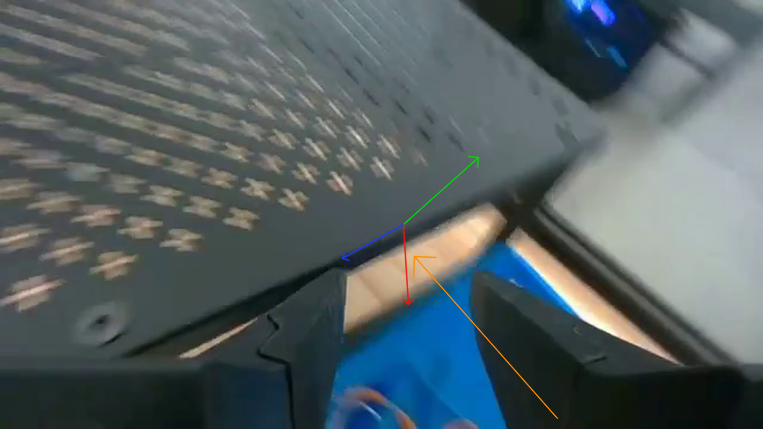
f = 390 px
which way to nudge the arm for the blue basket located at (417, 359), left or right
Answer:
right
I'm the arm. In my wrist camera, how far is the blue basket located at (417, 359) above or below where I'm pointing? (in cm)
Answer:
down 10.3
